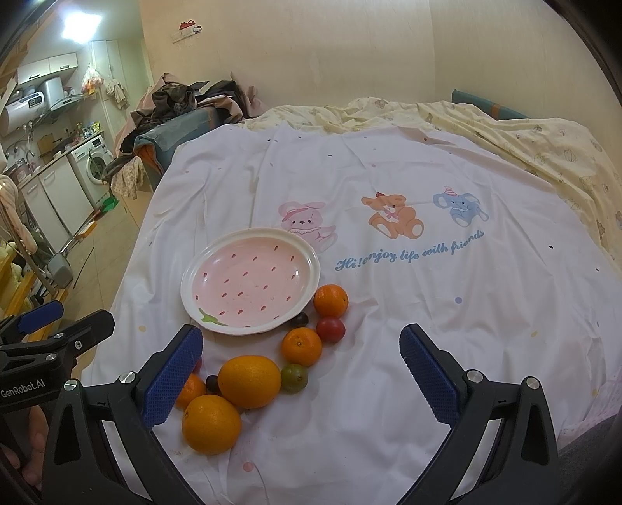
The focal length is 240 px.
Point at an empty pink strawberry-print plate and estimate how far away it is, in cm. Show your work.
Position in the image: (187, 280)
Endpoints: (183, 306), (317, 257)
Span in pixels = sqrt((317 - 183)^2 + (306 - 257)^2) = 143 px
Physical span: about 19.7 cm
Depth = focal length * physical span / span in pixels = 240 * 19.7 / 143 = 33.1 cm
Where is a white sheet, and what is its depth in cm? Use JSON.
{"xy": [428, 295], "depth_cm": 28.6}
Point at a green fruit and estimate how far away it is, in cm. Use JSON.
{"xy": [294, 378], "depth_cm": 21.8}
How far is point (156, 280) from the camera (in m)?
0.32
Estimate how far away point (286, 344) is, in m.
0.25
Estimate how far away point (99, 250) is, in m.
1.36
